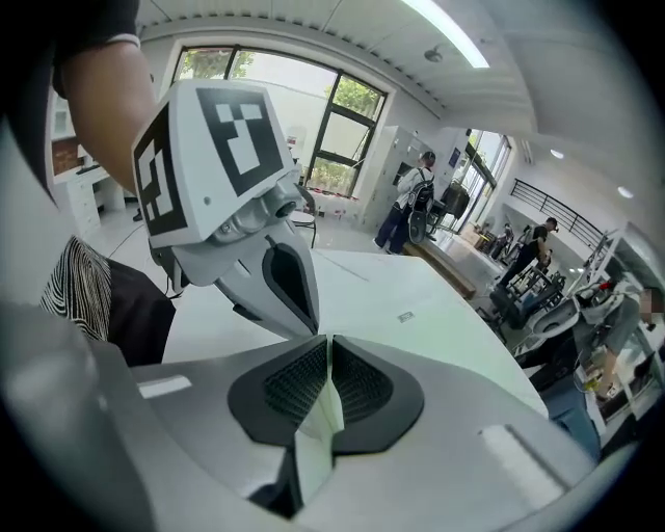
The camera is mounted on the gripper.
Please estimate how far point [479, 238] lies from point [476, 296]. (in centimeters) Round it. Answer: About 381 cm apart.
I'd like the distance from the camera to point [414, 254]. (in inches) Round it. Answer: It's 102 in away.
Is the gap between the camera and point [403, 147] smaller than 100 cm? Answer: no
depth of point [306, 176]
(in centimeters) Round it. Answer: Roughly 262 cm.
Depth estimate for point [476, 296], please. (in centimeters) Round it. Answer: It's about 198 cm away.
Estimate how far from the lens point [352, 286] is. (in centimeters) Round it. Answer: I'd estimate 33 cm.
